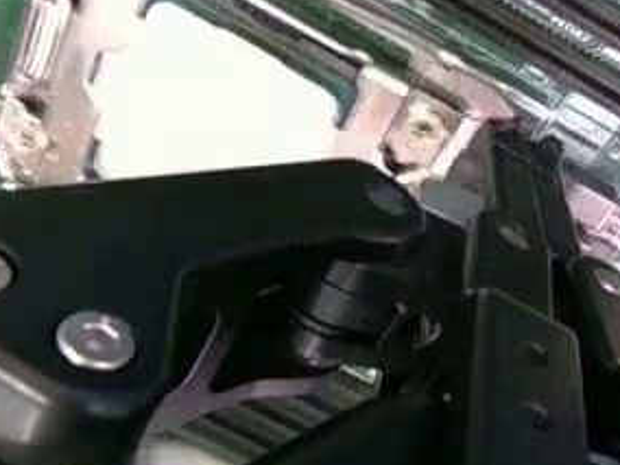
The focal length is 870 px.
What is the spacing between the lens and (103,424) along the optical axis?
0.236 ft

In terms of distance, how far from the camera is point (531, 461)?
0.242 ft

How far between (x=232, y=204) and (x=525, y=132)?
0.07m

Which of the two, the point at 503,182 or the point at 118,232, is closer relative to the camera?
the point at 118,232

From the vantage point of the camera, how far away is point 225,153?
172 mm

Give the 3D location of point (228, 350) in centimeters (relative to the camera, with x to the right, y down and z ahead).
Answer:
(-1.0, 1.4, 10.7)

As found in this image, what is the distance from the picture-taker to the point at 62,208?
0.291 ft

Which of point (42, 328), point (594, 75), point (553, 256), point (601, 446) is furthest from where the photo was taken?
point (594, 75)

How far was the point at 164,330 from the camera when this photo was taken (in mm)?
80

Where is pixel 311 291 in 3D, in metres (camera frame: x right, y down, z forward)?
(0.000, 0.007, 0.110)

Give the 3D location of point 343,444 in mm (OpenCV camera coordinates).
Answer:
(3, 19, 78)

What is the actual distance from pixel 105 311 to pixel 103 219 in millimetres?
14

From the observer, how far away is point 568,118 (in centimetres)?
15.7

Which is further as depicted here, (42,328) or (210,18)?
(210,18)

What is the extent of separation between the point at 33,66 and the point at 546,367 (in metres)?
0.13

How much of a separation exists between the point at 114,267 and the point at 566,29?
0.317 ft

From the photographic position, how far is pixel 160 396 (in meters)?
0.07

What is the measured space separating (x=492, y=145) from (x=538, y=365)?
0.07 metres

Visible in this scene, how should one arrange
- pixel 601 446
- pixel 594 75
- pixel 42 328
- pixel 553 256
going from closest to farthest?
pixel 42 328 < pixel 601 446 < pixel 553 256 < pixel 594 75

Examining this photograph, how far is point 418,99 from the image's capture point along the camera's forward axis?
0.518 feet

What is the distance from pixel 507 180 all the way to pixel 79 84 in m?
0.09

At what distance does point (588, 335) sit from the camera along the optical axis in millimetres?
108

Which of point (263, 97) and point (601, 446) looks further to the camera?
point (263, 97)
